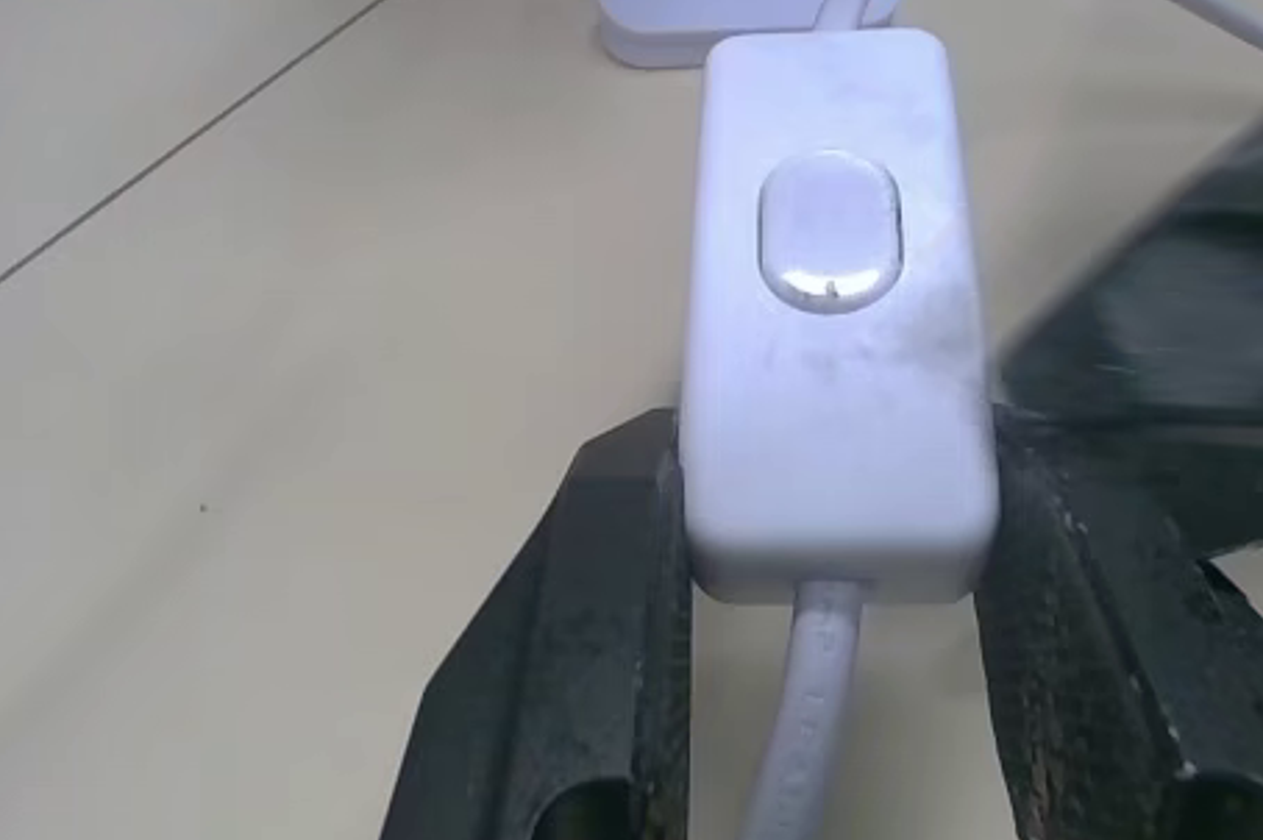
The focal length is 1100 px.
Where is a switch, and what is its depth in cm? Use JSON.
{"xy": [833, 296], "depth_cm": 8.9}
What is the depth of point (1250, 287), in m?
0.088
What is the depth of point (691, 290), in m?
0.092
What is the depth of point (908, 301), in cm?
8.9
